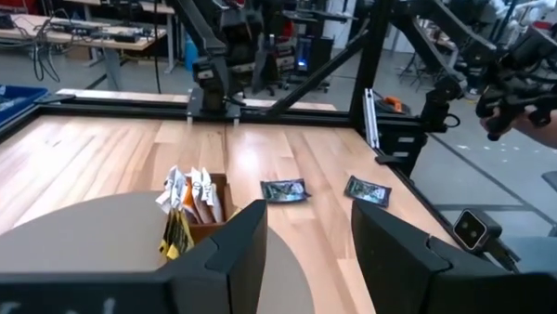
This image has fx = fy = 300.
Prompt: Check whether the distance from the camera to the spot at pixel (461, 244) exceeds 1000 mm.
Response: nope

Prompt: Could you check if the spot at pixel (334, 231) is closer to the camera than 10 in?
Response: nope

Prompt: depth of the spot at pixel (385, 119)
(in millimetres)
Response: About 818 mm.

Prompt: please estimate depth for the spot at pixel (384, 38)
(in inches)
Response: It's roughly 26.7 in from the lens.

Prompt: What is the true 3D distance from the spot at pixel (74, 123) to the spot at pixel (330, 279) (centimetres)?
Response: They're about 59.5 cm apart.

